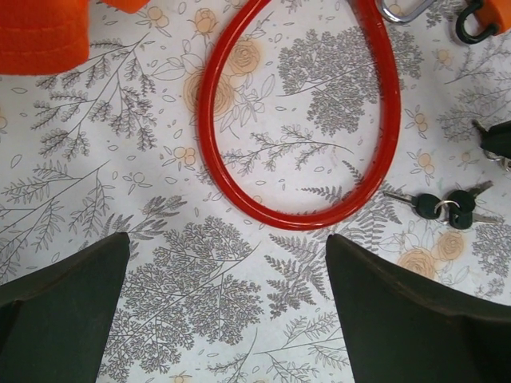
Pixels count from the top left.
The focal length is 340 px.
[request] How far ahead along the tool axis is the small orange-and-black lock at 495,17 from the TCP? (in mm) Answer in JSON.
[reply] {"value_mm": 225}
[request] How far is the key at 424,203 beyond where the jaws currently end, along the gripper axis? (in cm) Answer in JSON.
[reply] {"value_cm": 10.5}
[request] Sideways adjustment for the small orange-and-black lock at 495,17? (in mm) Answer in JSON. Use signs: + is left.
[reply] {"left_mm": -230}
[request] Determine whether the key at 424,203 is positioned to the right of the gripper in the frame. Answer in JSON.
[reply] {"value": true}
